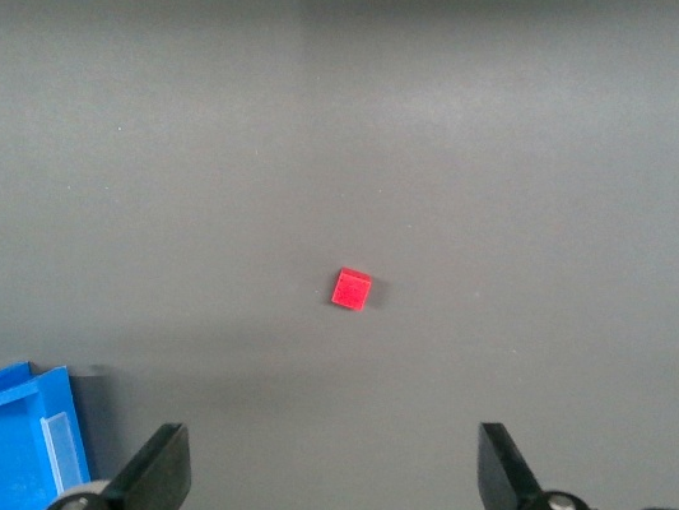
Depth of the point at 362,496 from the viewer?
0.630 m
How far into the scene is the point at 423,504, counting from the camera?
0.628 m
From where this photo was taken, how far away is the point at 131,264?
0.598 m
Depth-wise, how much farther is the point at 361,40 than the point at 506,440?
0.420 m
